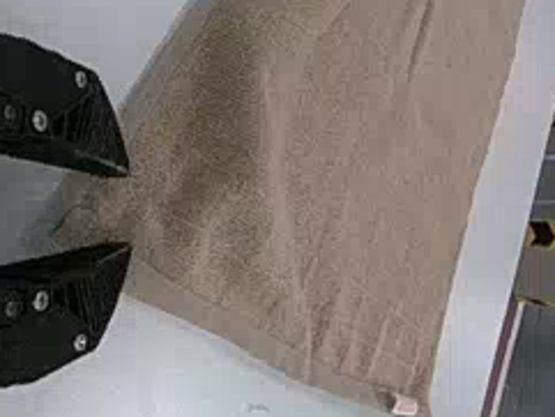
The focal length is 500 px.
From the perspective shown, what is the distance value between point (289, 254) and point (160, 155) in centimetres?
8.7

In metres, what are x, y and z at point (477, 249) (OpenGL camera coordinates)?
(0.197, -0.041, -0.483)

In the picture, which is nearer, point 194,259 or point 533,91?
point 194,259

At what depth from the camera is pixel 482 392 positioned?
0.496 metres

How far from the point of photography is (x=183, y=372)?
243 mm

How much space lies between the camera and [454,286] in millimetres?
447

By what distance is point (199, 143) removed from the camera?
0.795 ft

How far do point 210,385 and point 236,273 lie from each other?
0.192 feet

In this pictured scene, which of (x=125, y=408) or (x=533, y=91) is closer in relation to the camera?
(x=125, y=408)

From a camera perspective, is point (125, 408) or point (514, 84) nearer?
point (125, 408)

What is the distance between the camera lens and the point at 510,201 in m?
0.540

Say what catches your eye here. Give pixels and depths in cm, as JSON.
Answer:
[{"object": "whitish tag", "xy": [404, 406], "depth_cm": 35.8}]

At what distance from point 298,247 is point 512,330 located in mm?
2992

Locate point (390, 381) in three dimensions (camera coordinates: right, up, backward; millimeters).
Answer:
(83, -126, -361)

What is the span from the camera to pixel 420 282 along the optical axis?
38.2cm

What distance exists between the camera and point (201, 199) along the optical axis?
9.47 inches

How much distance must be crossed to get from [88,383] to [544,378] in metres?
3.933

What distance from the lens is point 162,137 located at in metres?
0.235
